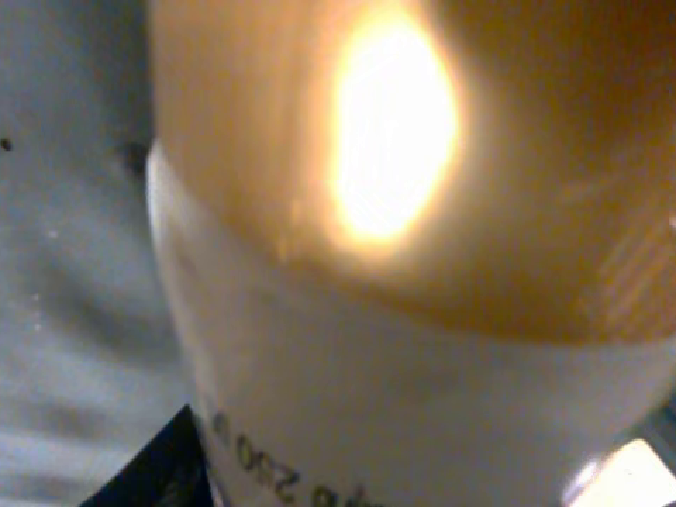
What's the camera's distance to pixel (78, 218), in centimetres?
6.9 centimetres
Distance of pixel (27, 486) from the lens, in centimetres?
11.3 centimetres
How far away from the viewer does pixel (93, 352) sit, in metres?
0.087 metres
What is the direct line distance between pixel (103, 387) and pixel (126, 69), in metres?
0.067 metres
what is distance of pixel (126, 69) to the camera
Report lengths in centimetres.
5.7 centimetres
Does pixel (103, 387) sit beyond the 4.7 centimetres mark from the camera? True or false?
true
